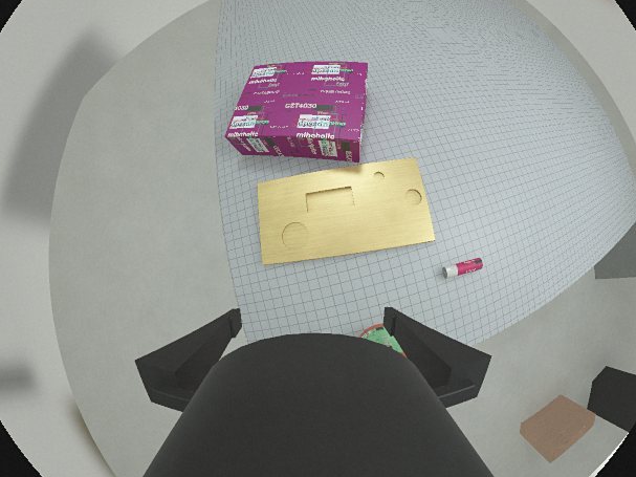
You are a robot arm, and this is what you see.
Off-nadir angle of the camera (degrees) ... 12
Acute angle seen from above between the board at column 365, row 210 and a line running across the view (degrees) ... 7
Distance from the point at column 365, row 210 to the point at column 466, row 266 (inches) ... 5.4
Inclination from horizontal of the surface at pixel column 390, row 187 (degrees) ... 0
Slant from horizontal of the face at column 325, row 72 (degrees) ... 0
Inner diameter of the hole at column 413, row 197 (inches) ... 0.8
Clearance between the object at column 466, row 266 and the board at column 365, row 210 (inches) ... 1.3
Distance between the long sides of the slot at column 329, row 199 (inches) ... 1.0
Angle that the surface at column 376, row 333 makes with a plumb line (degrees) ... 0
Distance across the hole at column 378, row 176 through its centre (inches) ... 0.5
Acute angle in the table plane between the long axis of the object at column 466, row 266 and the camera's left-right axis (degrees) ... 9
